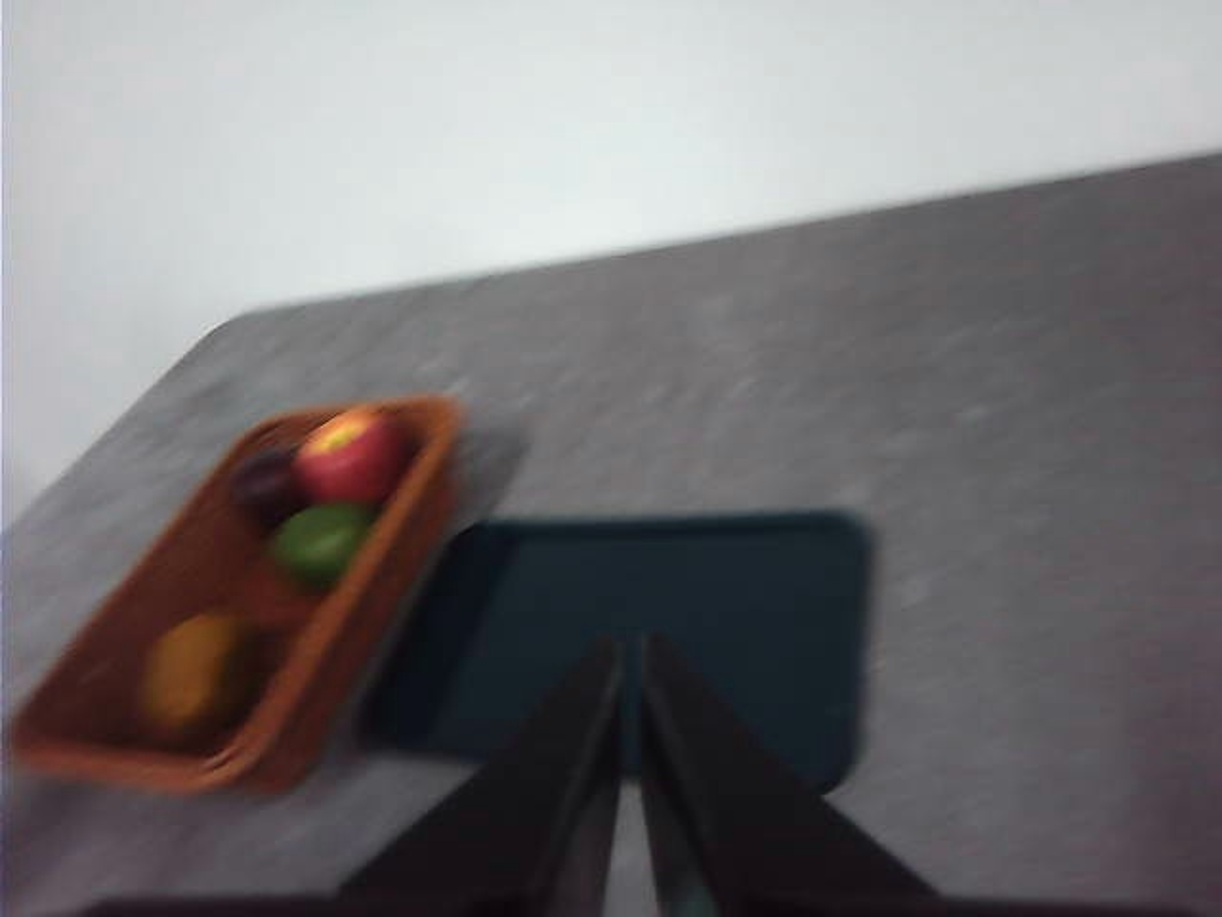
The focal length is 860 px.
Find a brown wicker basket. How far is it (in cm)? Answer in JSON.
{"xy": [79, 725], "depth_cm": 50.0}
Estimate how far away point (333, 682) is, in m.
0.47
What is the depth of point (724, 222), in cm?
76.1
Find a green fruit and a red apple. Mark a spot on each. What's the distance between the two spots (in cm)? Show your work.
Green fruit: at (316, 545), depth ~ 51.7 cm
Red apple: at (354, 459), depth ~ 54.5 cm
Difference in the image plane ~ 5.3 cm
Depth difference = 54.5 - 51.7 = 2.8 cm
Distance = sqrt(difference in the image plane**2 + depth difference**2) = sqrt(5.3**2 + 2.8**2) = 6.0 cm
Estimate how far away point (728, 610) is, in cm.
44.6
